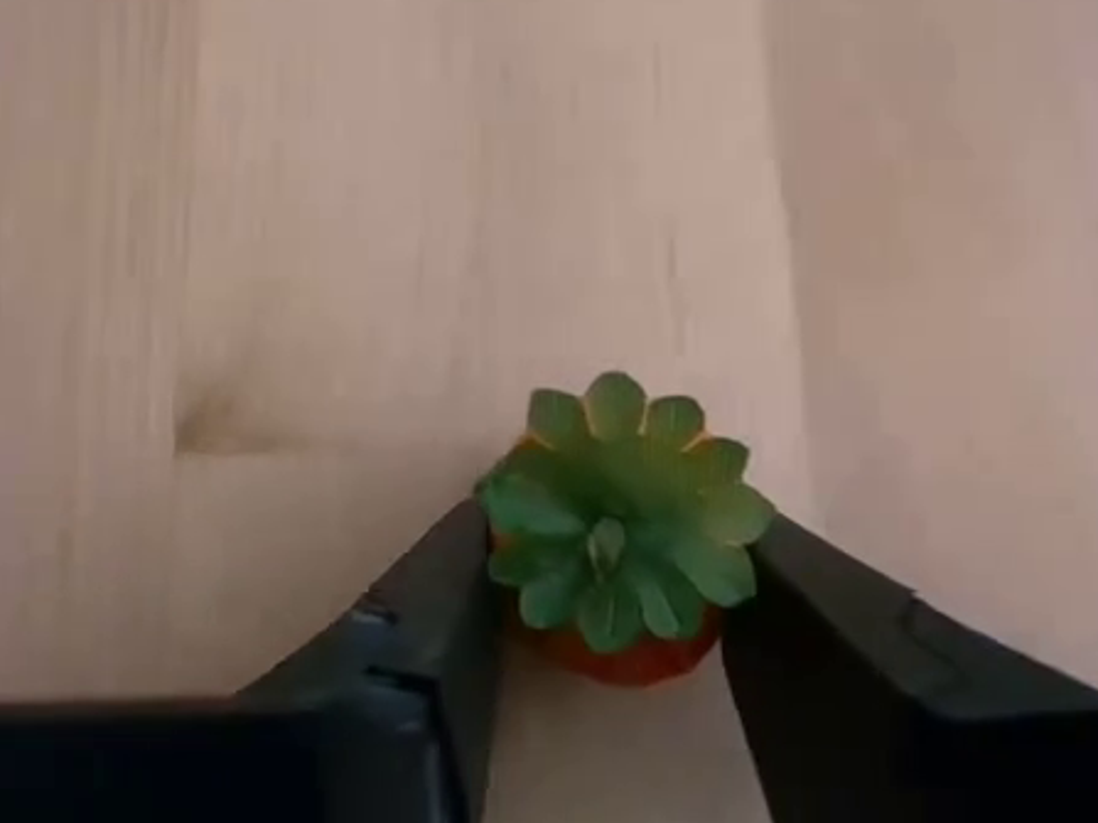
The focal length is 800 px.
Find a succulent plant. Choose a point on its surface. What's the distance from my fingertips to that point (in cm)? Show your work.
Where the fingertips would meet: at (604, 545), depth: about 10.9 cm
Succulent plant: at (627, 514), depth: about 8.5 cm
Ahead = object depth - fingertip depth = 8.5 - 10.9 = -2.4 cm
Right of the fingertips: about 0.0 cm
Down from the fingertips: about -0.7 cm
Total distance = sqrt(ahead^2 + right^2 + down^2) = sqrt((-2.4)^2 + 0.0^2 + (-0.7)^2) = 2.5 cm
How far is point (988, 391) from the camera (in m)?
0.118
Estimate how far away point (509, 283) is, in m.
0.123
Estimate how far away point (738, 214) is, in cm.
12.5
